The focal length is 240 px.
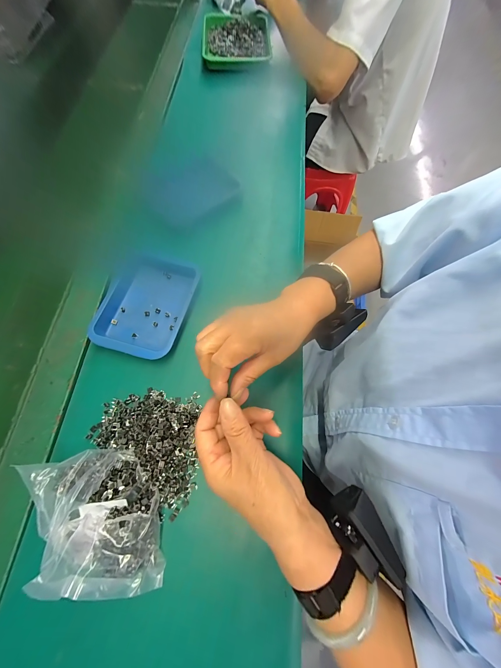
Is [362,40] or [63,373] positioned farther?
[362,40]

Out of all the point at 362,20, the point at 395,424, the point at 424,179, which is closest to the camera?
the point at 395,424

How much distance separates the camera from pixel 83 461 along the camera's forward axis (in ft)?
0.871

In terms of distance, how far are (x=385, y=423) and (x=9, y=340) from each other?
0.488m

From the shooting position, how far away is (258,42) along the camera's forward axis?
1.996 feet

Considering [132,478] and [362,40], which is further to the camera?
[362,40]

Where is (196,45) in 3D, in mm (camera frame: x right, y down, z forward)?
(-131, -702, 575)

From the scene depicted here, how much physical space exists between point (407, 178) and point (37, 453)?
1987 mm

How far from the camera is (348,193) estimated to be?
106.5 cm

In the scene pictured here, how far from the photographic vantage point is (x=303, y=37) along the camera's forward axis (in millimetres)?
557

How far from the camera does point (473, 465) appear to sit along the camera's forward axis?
0.154 metres

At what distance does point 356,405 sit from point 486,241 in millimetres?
191

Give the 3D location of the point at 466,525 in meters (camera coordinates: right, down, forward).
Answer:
(0.144, 0.128, 0.158)

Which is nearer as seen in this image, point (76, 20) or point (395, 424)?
point (395, 424)

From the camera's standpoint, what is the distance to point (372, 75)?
658 millimetres

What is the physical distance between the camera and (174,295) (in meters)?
0.363

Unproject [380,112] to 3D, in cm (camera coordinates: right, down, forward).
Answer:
(40.9, -69.6, 74.3)

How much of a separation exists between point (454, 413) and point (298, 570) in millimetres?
166

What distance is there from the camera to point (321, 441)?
14.91 inches

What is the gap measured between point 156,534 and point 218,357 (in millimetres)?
209

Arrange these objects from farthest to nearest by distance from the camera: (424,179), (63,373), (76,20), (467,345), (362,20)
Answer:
(424,179) → (76,20) → (362,20) → (63,373) → (467,345)

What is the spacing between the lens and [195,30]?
23.43 inches

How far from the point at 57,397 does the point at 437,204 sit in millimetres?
492
